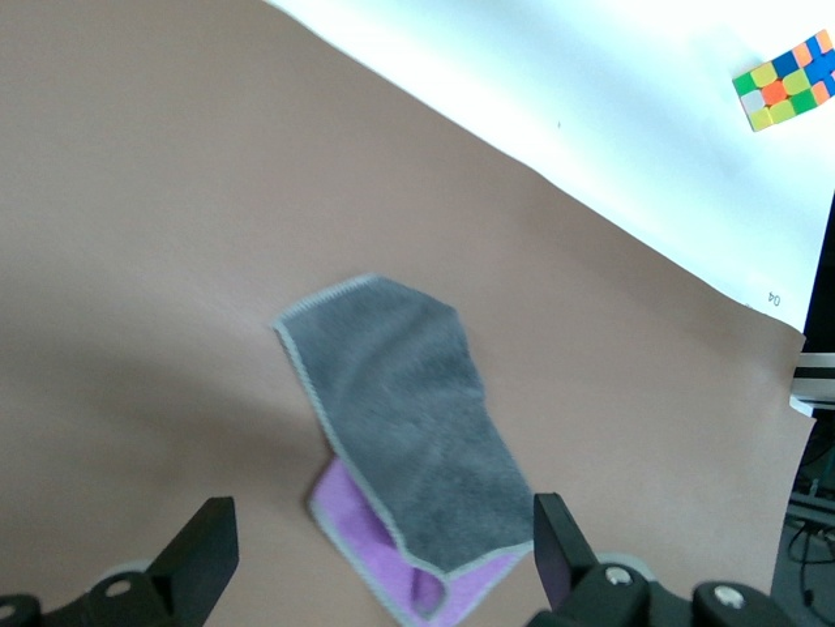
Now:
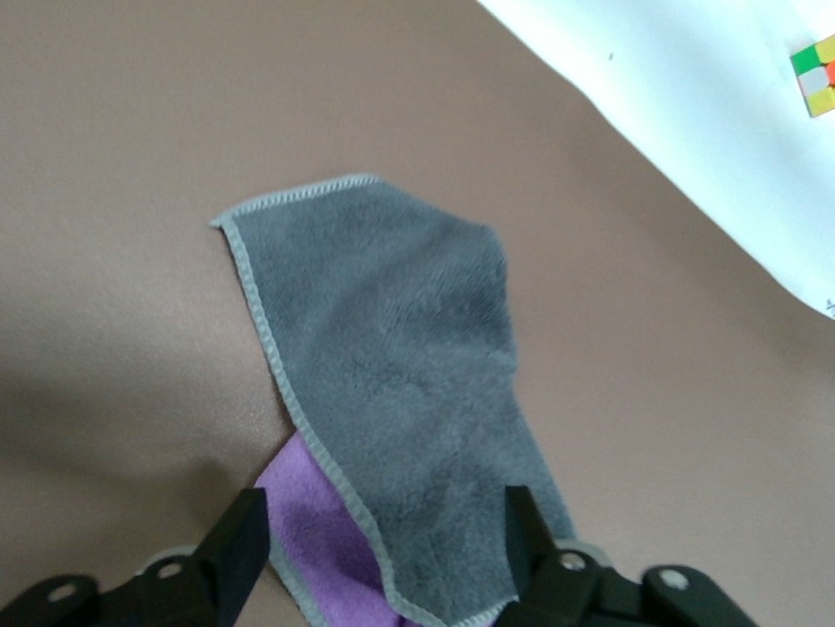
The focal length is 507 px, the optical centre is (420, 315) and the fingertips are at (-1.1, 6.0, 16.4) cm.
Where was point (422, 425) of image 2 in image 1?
[416, 448]
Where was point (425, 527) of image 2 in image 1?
[426, 510]
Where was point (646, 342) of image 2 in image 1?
[594, 359]
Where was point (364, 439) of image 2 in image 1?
[379, 460]
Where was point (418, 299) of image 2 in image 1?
[407, 367]
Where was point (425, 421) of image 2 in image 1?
[418, 445]
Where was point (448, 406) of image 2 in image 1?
[432, 435]
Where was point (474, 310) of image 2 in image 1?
[447, 367]
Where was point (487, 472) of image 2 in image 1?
[466, 470]
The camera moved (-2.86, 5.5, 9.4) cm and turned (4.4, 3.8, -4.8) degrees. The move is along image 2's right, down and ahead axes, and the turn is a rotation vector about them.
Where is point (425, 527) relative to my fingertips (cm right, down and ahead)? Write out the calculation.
Same point in image 1: (426, 510)
Lens distortion: small
Without the rotation = (426, 510) rotated by (-4.4, -3.8, 4.8) degrees = (373, 555)
Parallax in x = 373 - 425 = -52 px
Pixels from centre = 373 - 420 = -47 px
Depth = (focal length * move right - pixels from centre * move ahead) / parallax = (507 * (-2.86) - (-47) * 9.4) / (-52) = (-1450.02 - (-441.8)) / (-52) = -1008.22 / (-52) = 19.4 cm
Right of the camera = (x - centre x) * depth / focal length = (425 - 420) * 19.4 / 507 = 0.2 cm
Down from the camera = (y - centre y) * depth / focal length = (527 - 315) * 19.4 / 507 = 8.1 cm
From the fingertips = (right, down, depth) - fingertips = (0.2, 8.1, 19.4) - (-1.1, 6.0, 16.4) = (1.3, 2.1, 3.0) cm
Is that point where the fingertips would close? no
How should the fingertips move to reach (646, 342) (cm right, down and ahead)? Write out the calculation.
Same point in image 1: (594, 359)
Lens distortion: small
Without the rotation = (594, 359) rotated by (-4.4, -3.8, 4.8) degrees = (553, 410)
Parallax in x = 553 - 646 = -93 px
Pixels from centre = 553 - 420 = 133 px
Depth = (focal length * move right - pixels from centre * move ahead) / parallax = (507 * (-2.86) - 133 * 9.4) / (-93) = (-1450.02 - 1250.2) / (-93) = -2700.22 / (-93) = 29.0 cm
Right of the camera = (x - centre x) * depth / focal length = (646 - 420) * 29.0 / 507 = 12.9 cm
Down from the camera = (y - centre y) * depth / focal length = (342 - 315) * 29.0 / 507 = 1.5 cm
From the fingertips = (right, down, depth) - fingertips = (12.9, 1.5, 29.0) - (-1.1, 6.0, 16.4) = (14.0, -4.5, 12.6) cm
Is that point where the fingertips would close? no
